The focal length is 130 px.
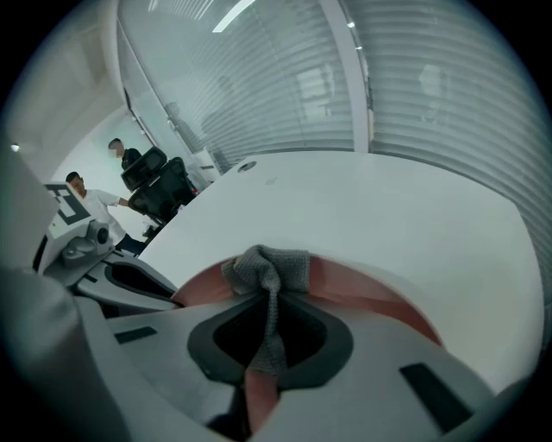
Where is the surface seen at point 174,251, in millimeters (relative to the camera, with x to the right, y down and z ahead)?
(-215, 64, 231)

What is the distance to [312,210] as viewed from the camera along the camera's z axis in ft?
0.579

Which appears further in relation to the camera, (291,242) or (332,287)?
(291,242)

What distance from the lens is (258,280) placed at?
0.111 metres

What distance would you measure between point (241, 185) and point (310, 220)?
0.213m

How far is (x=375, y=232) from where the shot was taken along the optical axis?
4.83 inches

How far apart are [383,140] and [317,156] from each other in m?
0.153

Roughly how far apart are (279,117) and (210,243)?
1.234 ft

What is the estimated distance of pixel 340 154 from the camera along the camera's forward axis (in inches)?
10.00

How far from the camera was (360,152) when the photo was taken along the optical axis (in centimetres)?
24.0

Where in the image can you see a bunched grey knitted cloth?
(265, 259)

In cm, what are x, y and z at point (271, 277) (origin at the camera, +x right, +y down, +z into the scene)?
(-0.4, 4.8, 10.7)

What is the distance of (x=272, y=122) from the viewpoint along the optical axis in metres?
0.343

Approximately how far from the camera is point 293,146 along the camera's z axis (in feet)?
1.215

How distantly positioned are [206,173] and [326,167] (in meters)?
0.853

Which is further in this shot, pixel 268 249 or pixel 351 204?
pixel 351 204

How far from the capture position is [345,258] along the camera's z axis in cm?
12.0

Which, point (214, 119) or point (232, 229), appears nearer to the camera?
point (232, 229)
